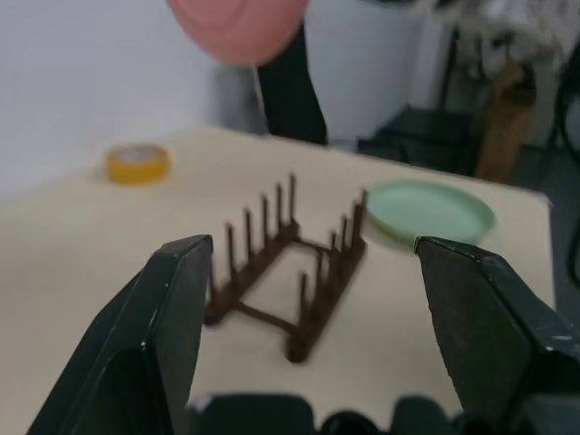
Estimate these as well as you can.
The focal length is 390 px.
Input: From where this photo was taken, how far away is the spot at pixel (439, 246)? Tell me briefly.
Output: The distance from the camera to the spot at pixel (439, 246) is 9.4 cm.
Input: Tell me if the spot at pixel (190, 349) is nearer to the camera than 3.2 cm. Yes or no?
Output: No
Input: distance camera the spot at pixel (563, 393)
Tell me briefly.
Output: Seen from the camera, the spot at pixel (563, 393) lies at a depth of 6.3 cm.
